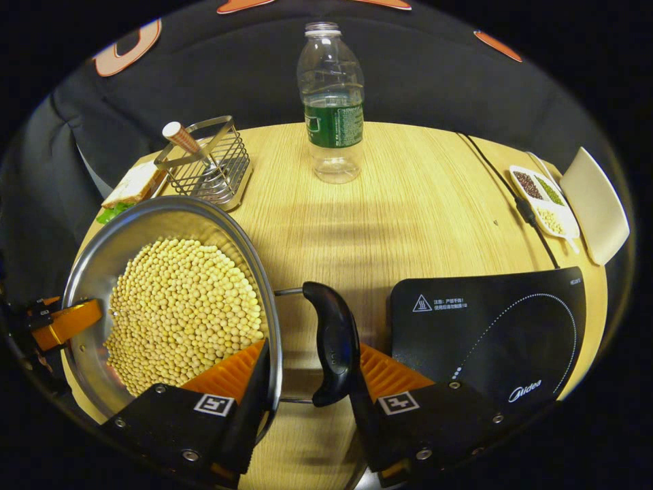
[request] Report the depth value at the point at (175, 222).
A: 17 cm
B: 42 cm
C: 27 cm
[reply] A
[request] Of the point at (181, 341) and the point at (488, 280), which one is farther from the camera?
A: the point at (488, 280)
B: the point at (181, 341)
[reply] A
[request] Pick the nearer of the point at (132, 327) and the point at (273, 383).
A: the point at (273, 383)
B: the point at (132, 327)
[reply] A
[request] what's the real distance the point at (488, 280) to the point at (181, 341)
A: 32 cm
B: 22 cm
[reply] A
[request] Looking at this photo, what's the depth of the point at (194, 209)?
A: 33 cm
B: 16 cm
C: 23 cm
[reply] B
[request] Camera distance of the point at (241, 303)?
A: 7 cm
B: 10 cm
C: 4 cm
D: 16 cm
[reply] D
